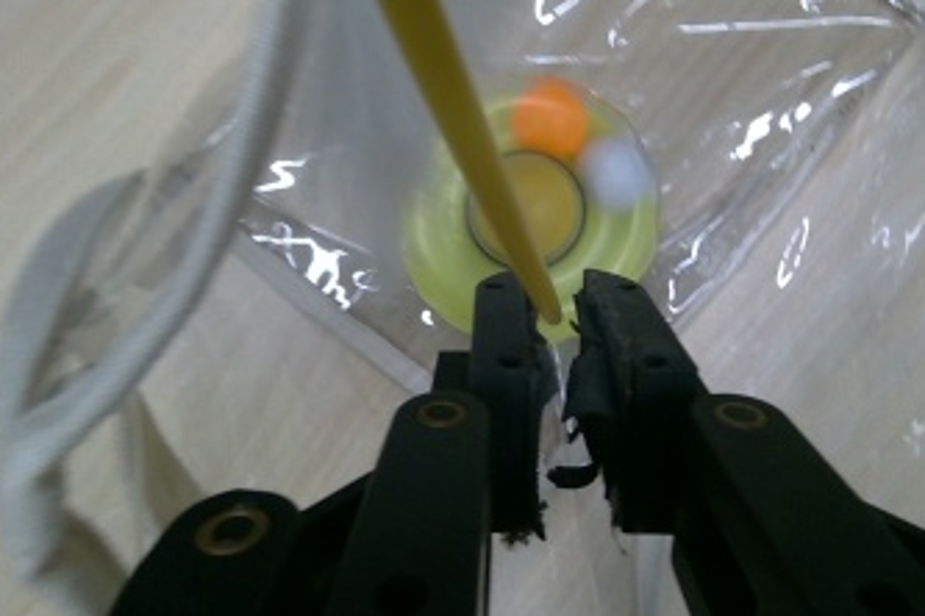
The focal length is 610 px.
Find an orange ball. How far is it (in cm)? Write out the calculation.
Pixel: (548, 117)
Endpoints: (514, 106), (586, 127)
Span in the image = sqrt((586 - 514)^2 + (127 - 106)^2) = 75 px
Real span: about 2.3 cm
Distance from the camera = focal length * real span / span in the image = 610 * 2.3 / 75 = 18.7 cm
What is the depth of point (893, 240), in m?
0.24
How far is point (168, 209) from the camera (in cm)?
24.7
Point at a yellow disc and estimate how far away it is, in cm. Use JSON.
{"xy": [548, 198], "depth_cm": 18.9}
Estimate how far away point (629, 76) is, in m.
0.24
